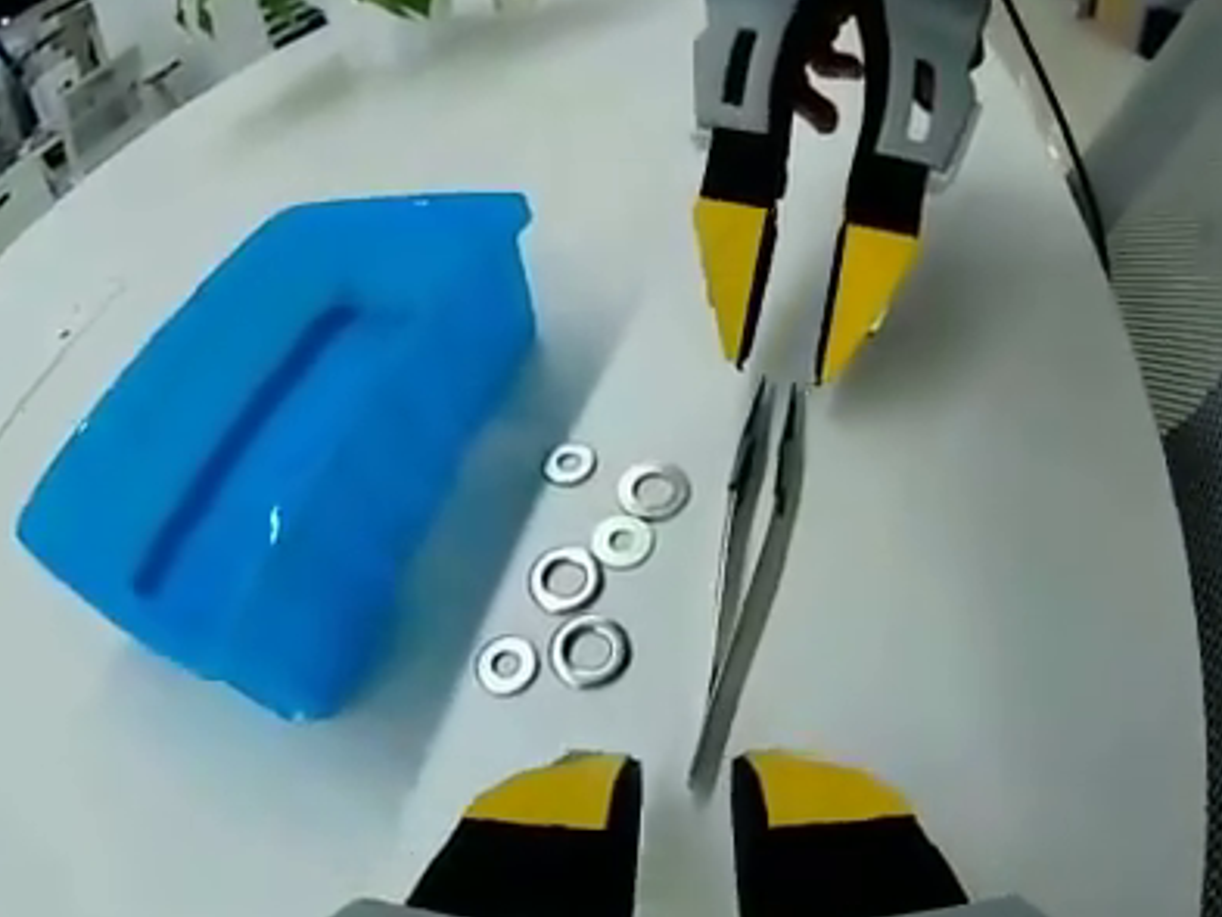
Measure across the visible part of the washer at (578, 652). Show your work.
Real size ~ 2.0 cm
Edges: (548, 652), (629, 652)
Apparent size = 629 - 548 = 81 px
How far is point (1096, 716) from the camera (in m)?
0.128
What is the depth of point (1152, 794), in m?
0.112
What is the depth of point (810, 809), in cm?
8.6
